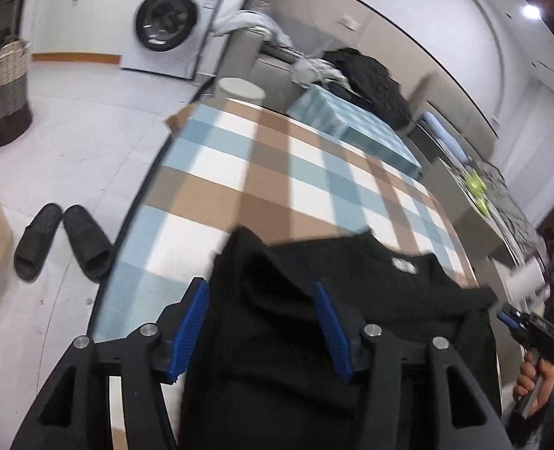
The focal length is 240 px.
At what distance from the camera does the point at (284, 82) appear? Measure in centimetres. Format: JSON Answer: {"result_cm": 157.1}
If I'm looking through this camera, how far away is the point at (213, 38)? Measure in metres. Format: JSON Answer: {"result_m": 1.476}
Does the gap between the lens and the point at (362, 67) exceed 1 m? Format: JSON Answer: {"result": true}
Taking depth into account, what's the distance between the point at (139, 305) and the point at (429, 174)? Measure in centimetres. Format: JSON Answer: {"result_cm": 142.1}
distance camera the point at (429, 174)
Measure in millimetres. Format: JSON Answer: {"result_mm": 1141}
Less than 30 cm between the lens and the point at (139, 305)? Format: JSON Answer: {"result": true}
